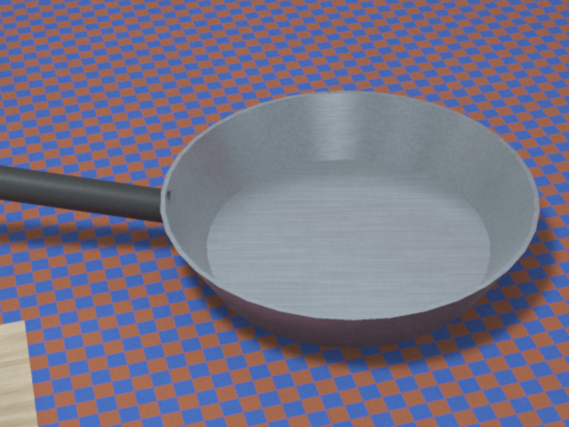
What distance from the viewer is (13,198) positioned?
2.528ft

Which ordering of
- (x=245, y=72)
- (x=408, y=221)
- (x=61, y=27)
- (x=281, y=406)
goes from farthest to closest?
(x=61, y=27) > (x=245, y=72) > (x=408, y=221) > (x=281, y=406)

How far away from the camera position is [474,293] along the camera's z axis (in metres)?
0.697

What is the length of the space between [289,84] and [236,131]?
0.130 m

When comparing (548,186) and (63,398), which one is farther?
(548,186)

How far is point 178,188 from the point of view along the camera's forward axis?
2.607ft

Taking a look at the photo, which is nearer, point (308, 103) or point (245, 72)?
point (308, 103)

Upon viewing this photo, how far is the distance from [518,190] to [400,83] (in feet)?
0.668

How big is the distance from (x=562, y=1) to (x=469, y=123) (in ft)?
0.925

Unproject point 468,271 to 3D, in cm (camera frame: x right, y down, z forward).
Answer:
(11.7, 3.7, 77.3)

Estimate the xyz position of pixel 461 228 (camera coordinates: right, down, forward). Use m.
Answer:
(0.118, 0.010, 0.808)

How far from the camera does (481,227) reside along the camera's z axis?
80.8cm

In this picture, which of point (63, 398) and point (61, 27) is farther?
point (61, 27)

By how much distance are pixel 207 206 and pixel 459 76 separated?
0.263 meters

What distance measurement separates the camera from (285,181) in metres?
0.854

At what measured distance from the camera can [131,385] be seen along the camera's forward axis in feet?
2.314

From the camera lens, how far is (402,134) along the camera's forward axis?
2.829 feet

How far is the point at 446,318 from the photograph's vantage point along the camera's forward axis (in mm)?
723

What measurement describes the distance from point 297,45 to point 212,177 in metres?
0.222

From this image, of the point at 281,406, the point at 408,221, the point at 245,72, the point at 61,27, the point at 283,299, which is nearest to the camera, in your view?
the point at 281,406

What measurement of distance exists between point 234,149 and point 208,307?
13.6cm

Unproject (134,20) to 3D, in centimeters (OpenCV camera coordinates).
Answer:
(-12.9, -16.6, 104.8)

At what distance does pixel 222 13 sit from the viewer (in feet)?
3.463
